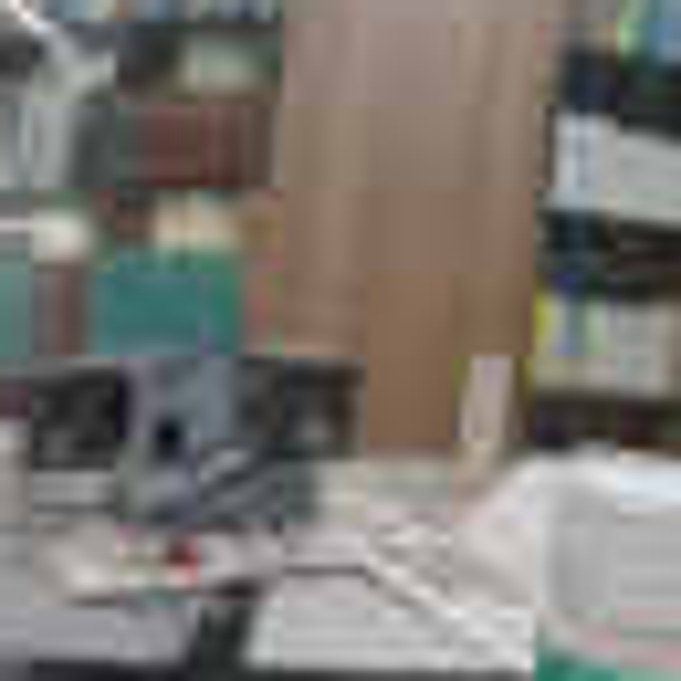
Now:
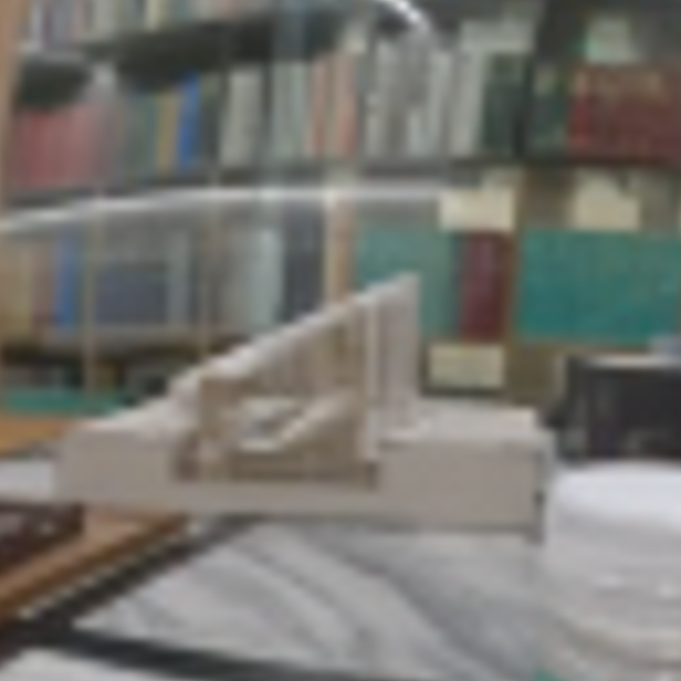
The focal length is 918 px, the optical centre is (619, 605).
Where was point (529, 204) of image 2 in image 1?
[104, 230]
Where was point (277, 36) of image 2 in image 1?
out of view
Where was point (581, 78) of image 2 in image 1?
[155, 104]
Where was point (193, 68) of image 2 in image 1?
out of view
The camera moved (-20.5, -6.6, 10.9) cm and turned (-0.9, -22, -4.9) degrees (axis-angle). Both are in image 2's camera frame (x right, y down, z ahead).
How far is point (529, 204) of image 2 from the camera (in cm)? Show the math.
Match in image 1: (104, 230)
Lens distortion: too large to triangulate
Depth by eye ≈ 218.6 cm
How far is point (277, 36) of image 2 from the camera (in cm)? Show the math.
Match in image 1: out of view, so can't triangulate
Depth by eye ≈ 206.0 cm
